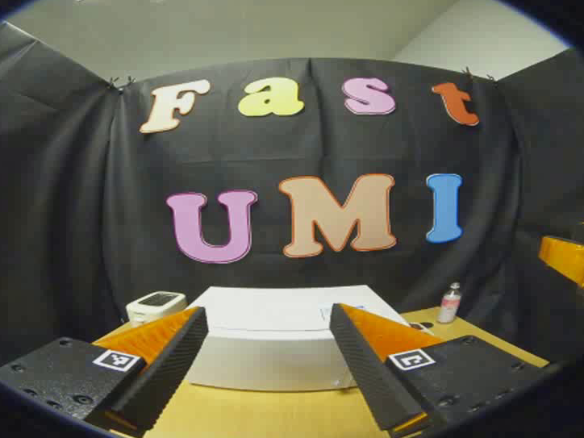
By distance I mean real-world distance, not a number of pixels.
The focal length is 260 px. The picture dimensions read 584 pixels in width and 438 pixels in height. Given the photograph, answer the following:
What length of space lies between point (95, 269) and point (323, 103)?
99.4cm

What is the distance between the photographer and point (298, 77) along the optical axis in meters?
0.715

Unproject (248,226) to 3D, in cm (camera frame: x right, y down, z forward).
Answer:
(-11.9, 2.3, 70.7)

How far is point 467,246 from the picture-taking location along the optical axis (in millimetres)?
712

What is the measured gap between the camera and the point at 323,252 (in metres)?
0.716

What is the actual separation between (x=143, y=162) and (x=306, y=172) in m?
0.510

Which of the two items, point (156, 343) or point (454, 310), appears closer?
point (156, 343)

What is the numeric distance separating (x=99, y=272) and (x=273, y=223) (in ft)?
2.168

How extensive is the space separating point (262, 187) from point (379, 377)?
2.209 feet

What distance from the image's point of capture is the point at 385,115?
2.359 ft

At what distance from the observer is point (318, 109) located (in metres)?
0.718

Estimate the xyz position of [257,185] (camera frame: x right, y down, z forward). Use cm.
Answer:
(-9.5, -10.5, 71.0)

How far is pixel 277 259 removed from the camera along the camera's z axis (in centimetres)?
71.3

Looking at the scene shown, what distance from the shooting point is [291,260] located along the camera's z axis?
0.715m

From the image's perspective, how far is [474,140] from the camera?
729 mm

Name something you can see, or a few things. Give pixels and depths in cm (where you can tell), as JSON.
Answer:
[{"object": "wooden table", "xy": [266, 419]}, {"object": "small bottle", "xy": [449, 303], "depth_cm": 58.0}, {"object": "white microwave oven", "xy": [274, 343]}]

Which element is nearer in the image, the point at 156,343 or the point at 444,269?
the point at 156,343

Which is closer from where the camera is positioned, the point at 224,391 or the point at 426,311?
the point at 224,391
